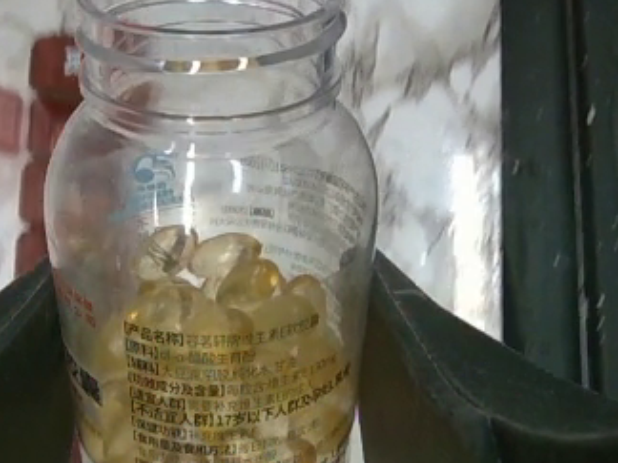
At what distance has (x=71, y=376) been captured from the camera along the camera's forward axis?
0.12 meters

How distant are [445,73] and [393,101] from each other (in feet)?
0.09

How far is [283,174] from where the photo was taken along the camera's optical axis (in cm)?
10.1

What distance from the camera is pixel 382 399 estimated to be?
0.11 meters

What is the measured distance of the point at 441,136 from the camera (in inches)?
12.64

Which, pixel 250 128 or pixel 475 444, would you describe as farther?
pixel 250 128

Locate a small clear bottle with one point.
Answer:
(206, 115)

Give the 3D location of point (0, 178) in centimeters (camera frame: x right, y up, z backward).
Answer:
(-13.2, 2.3, -30.9)

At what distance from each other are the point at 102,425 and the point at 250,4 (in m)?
0.07

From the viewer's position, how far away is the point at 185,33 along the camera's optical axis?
0.308 ft

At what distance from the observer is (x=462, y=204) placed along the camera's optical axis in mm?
313

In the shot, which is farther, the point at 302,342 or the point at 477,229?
the point at 477,229

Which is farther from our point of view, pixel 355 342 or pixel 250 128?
pixel 355 342

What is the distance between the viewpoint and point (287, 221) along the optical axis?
0.10m

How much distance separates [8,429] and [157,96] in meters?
0.05

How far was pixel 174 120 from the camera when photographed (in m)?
0.10

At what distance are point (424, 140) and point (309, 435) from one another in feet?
0.74

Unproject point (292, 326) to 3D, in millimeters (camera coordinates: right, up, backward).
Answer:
(-2, -13, -105)
